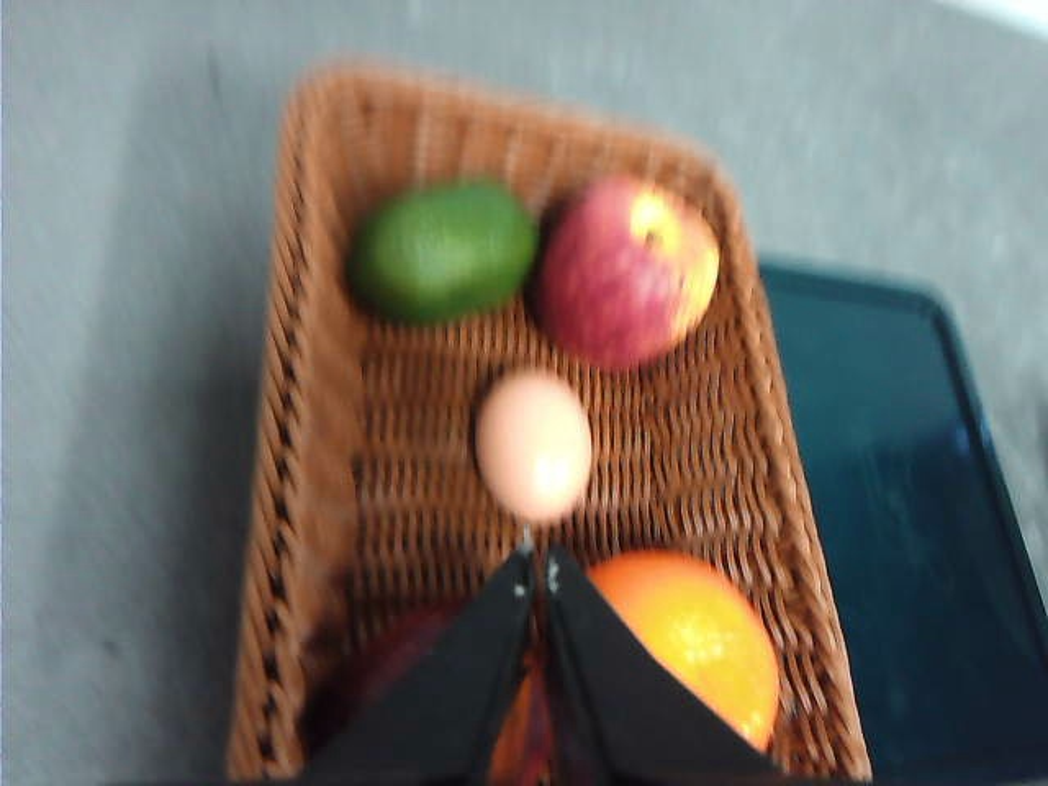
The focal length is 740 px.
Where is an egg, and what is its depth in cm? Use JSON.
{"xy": [533, 424], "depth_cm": 27.3}
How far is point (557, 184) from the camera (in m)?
0.339
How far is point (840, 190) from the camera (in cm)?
48.6
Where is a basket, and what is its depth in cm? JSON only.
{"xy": [377, 524], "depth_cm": 27.4}
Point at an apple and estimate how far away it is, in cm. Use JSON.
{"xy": [627, 277], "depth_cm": 28.1}
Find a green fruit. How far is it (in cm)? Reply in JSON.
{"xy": [446, 252], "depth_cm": 27.1}
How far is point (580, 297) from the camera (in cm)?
29.0
